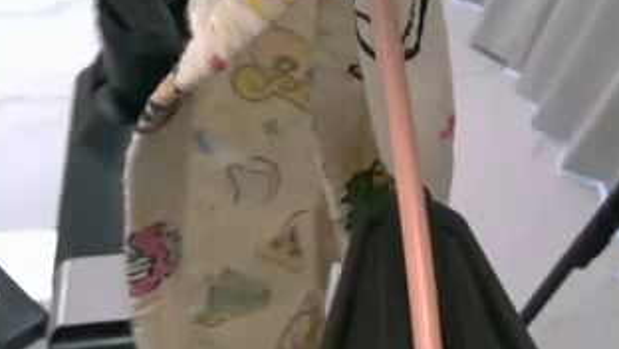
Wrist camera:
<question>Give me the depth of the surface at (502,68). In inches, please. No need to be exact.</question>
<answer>80 inches</answer>
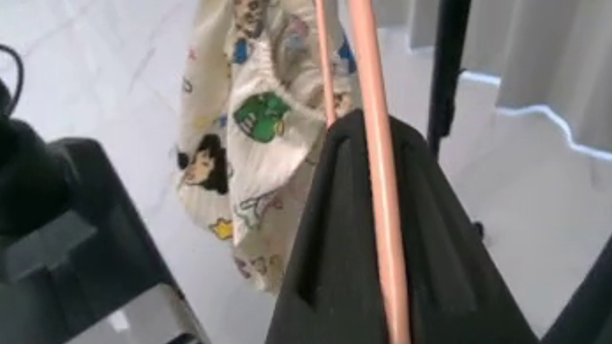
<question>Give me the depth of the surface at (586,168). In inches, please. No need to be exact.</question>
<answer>57 inches</answer>
